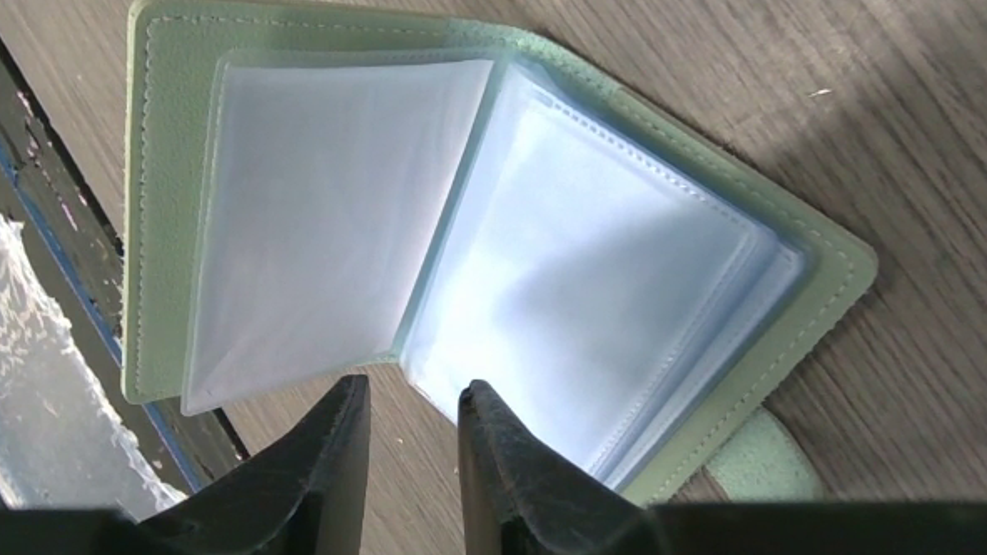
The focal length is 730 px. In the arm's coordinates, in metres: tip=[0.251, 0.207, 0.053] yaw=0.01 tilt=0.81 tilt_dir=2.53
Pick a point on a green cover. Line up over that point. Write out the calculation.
Green cover: at (189, 29)
Spot straight below the gripper: (507, 333)
Gap right in the picture ≈ -0.024 m
Gap up in the picture ≈ 0.071 m
Picture right, in the arm's axes = (cos(yaw), sin(yaw)) = (cos(0.01), sin(0.01)) = (1.000, 0.010)
Picture up, in the arm's axes = (-sin(yaw), cos(yaw)) = (-0.010, 1.000)
Move = gap right × picture right + gap up × picture up = -0.024 × (1.000, 0.010) + 0.071 × (-0.010, 1.000) = (-0.025, 0.071) m
New position = tip + move = (0.251, 0.207) + (-0.025, 0.071) = (0.226, 0.278) m
Distance to move = √((-0.025)² + 0.071²) = 0.075 m
Lined up before the move (within 0.02 m)? 0.075 ≥ 0.02, so no
